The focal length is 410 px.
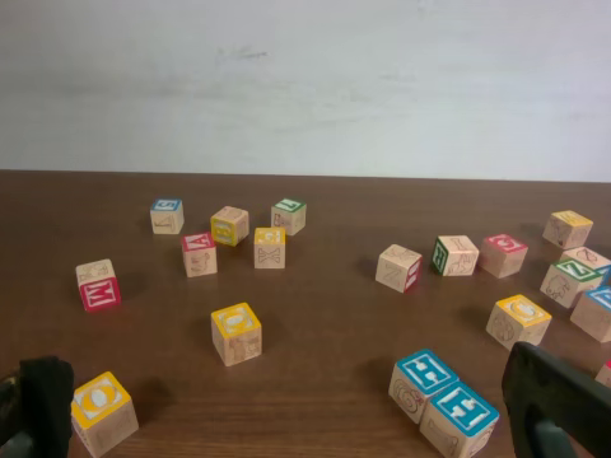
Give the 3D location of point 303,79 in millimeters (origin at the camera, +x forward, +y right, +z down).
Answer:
(568, -4, -205)

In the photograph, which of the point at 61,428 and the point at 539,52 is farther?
the point at 539,52

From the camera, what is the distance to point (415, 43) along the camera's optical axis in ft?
1.811

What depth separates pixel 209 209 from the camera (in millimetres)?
529

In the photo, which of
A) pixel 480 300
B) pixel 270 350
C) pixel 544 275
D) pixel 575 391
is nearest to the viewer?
pixel 575 391

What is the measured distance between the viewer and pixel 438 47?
0.555m

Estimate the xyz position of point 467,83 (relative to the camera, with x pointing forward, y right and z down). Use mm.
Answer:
(580, 220, -199)

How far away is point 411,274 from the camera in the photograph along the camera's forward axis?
0.398 m

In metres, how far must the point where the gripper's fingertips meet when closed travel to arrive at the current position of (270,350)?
0.242

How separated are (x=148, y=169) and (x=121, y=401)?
0.451 m

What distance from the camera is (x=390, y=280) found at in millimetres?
404

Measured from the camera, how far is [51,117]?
0.579 m

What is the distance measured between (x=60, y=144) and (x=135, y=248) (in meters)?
0.286

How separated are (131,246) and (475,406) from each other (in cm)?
36.2

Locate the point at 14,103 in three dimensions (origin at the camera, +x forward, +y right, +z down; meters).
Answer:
(0.566, -0.422, -0.182)

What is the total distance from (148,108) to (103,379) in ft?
1.419

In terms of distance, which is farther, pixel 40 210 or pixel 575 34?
pixel 575 34

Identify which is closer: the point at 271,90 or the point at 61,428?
the point at 61,428

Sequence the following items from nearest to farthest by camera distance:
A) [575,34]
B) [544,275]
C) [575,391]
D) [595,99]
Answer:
[575,391] → [544,275] → [575,34] → [595,99]

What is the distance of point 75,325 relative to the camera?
33.6cm

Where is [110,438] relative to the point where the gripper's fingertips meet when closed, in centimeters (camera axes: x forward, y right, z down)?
(14.7, -11.1, 9.4)

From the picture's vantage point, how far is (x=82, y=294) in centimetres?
33.9

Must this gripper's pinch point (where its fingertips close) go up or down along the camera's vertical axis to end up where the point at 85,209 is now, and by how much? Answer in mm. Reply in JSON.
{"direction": "up", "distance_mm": 60}

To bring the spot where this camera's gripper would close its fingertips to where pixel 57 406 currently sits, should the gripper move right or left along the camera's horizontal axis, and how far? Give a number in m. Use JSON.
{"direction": "left", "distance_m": 0.044}

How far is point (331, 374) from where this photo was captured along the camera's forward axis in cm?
31.1

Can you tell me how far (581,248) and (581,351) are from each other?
0.124m

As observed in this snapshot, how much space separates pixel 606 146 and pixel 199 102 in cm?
59.6
